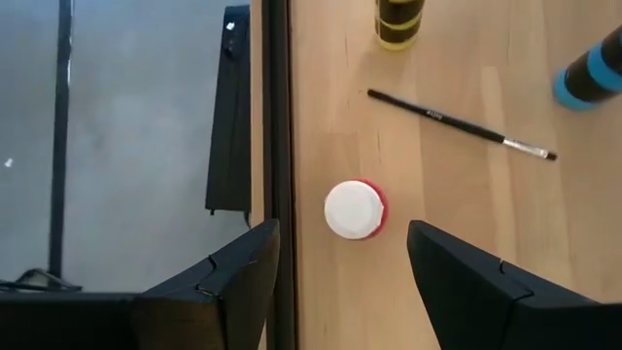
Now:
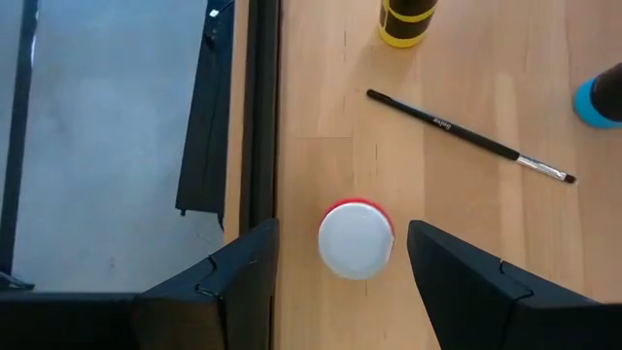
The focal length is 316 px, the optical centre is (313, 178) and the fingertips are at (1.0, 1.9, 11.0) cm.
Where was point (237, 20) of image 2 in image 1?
[253, 33]
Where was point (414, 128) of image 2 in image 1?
[411, 121]
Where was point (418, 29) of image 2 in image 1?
[409, 33]
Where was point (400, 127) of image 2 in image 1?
[398, 121]
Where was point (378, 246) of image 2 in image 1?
[369, 211]
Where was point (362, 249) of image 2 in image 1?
[358, 213]
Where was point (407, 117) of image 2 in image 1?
[404, 111]
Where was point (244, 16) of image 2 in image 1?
[258, 31]
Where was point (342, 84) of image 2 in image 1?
[346, 86]
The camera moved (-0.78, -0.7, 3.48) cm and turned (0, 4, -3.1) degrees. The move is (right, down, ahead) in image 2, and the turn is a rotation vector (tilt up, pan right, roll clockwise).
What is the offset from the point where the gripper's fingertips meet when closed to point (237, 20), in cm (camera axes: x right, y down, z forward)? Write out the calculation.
Same point in image 1: (253, 33)
Lens distortion: small
Corrected for the turn = (253, 33) rotated by (0, -4, 3.1) degrees = (238, 27)
Parallax in y = 27 − 20 = 7 px, too small to triangulate
Depth by eye ≈ 22.3 cm
Right of the camera = (x − centre x) × depth ÷ focal length = (237 − 313) × 22.3 ÷ 316 = -5.4 cm
Down from the camera = (y − centre y) × depth ÷ focal length = (20 − 178) × 22.3 ÷ 316 = -11.2 cm
From the fingertips = (right, down, depth) − fingertips = (-5.4, -11.2, 22.3) − (1.0, 1.9, 11.0) = (-6.4, -13.1, 11.3) cm
Is that point where the fingertips would close? no
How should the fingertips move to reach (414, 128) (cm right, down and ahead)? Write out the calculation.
Same point in image 1: (411, 121)
Lens distortion: small
Corrected for the turn = (411, 121) rotated by (0, -4, 3.1) degrees = (390, 127)
Parallax in x = 390 − 414 = -24 px
Pixels from centre = 390 − 313 = 77 px
Depth = (focal length × move right − pixels from centre × move ahead) ÷ parallax = (316 × (-0.78) − 77 × 3.48) ÷ (-24) = (-246.48 − 267.96) ÷ (-24) = -514.44 ÷ (-24) = 21.4 cm
Right of the camera = (x − centre x) × depth ÷ focal length = (414 − 313) × 21.4 ÷ 316 = 6.8 cm
Down from the camera = (y − centre y) × depth ÷ focal length = (128 − 178) × 21.4 ÷ 316 = -3.4 cm
From the fingertips = (right, down, depth) − fingertips = (6.8, -3.4, 21.4) − (1.0, 1.9, 11.0) = (5.8, -5.3, 10.4) cm
Is that point where the fingertips would close? no
